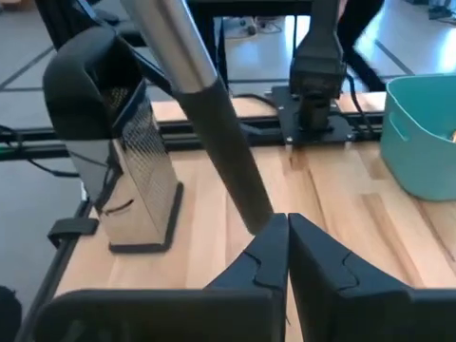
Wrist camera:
> Could you tell me how far to the left or right the black handle near (81, 84) is from the fingers (centimetres)? Reply in plain English.
Something like 15.8 cm to the left.
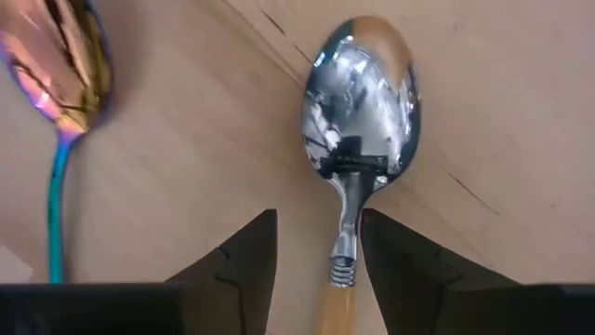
> Could you tell me how far to the left or right the shiny spoon near (361, 102) is from the fingers (centimetres)? Reply in plain English.
Something like 1.2 cm to the right.
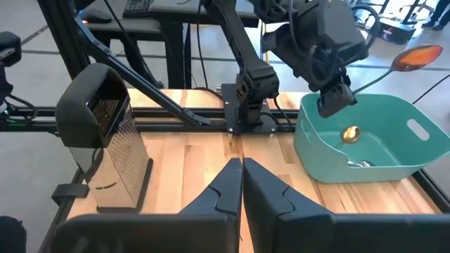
> Could you tell me how far to the left or right the dark box grater near (105, 147) is from the fingers (centimetres)? Reply in plain English.
Something like 16.5 cm to the left.
